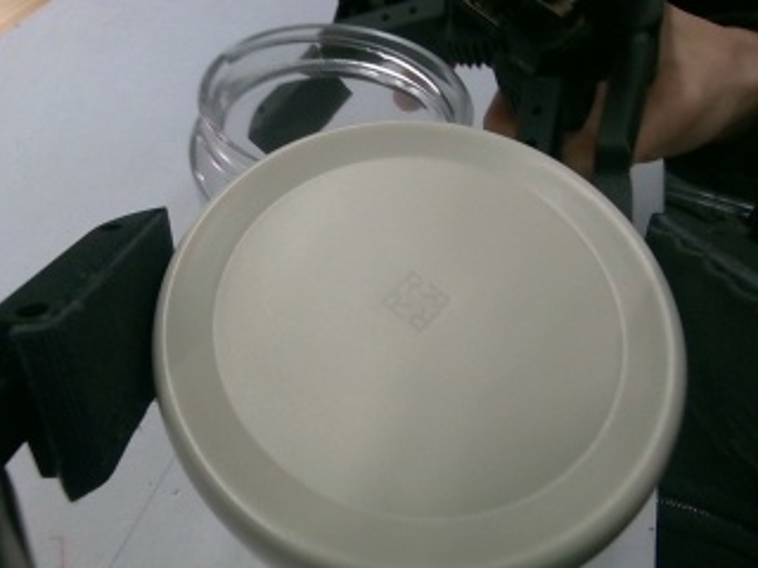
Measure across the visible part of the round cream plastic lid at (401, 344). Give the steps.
Actual span: about 7.9 cm
Opposite edges: (155, 344), (683, 344)
Apparent span = 683 - 155 = 528 px
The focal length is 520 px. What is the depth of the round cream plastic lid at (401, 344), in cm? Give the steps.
Distance from the camera = focal length * actual span / apparent span = 520 * 7.9 / 528 = 7.8 cm
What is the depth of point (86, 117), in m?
0.351
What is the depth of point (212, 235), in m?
0.084
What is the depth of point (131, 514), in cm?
20.6
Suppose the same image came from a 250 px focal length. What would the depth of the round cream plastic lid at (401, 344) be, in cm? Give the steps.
Distance from the camera = focal length * actual span / apparent span = 250 * 7.9 / 528 = 3.7 cm
